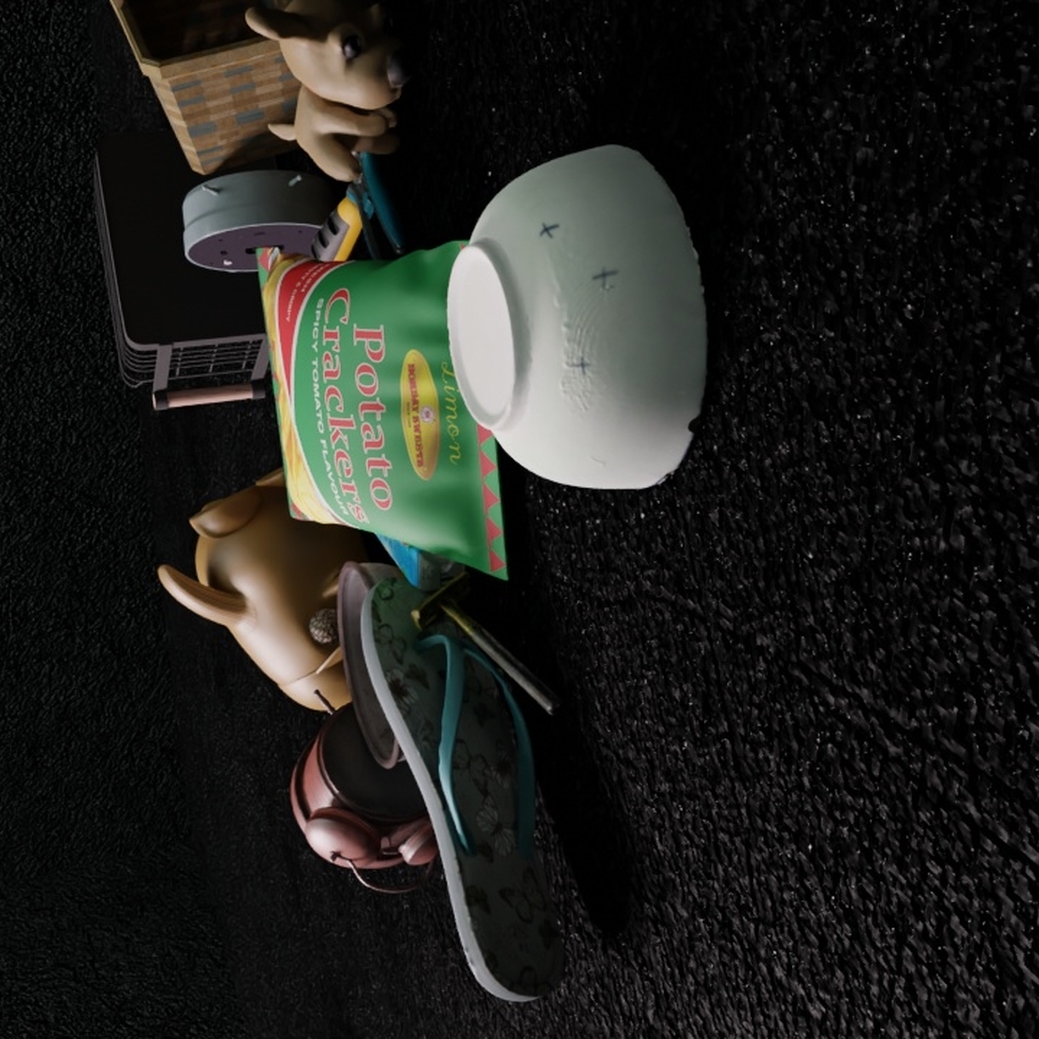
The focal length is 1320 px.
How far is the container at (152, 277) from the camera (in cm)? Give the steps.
Edge pixels: (155, 133), (197, 405)
True size across the view ≈ 26.1 cm
Size in pixels = √((197 - 155)² + (405 - 133)²) = 275 px
Depth = focal length · true size / size in pixels = 1320 · 26.1 / 275 = 125.3 cm
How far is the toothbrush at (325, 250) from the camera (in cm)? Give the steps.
Edge pixels: (261, 296), (363, 199)
True size across the view ≈ 10.9 cm
Size in pixels = √((363 - 261)² + (296 - 199)²) = 141 px
Depth = focal length · true size / size in pixels = 1320 · 10.9 / 141 = 102.0 cm
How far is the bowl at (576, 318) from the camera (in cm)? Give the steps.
Edge pixels: (591, 148), (591, 489)
True size across the view ≈ 15.2 cm
Size in pixels = 489 - 148 = 341 px
Depth = focal length · true size / size in pixels = 1320 · 15.2 / 341 = 58.8 cm
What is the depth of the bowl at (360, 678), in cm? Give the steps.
Edge pixels: (383, 563), (376, 763)
True size across the view ≈ 14.0 cm
Size in pixels = √((383 - 376)² + (763 - 563)²) = 200 px
Depth = focal length · true size / size in pixels = 1320 · 14.0 / 200 = 92.4 cm
